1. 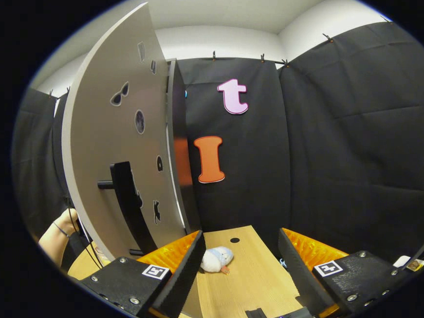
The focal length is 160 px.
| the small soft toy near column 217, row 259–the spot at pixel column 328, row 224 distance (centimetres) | 66 |
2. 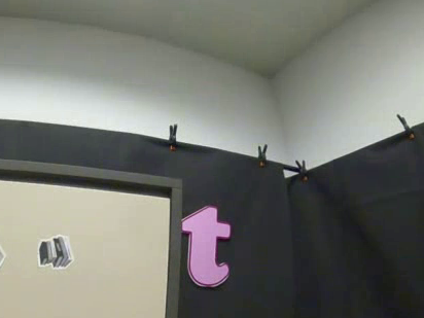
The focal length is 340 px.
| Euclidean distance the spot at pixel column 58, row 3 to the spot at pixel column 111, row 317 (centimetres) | 183 |
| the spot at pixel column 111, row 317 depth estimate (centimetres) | 34 |
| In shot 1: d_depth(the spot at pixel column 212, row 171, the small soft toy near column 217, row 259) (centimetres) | 48 |
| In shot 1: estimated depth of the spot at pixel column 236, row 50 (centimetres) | 102 |
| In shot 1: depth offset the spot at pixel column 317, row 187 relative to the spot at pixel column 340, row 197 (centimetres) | 17 |
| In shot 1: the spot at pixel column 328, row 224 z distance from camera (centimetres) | 64 |
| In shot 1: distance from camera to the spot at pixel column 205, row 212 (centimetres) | 105 |
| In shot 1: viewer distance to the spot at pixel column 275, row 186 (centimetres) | 102 |
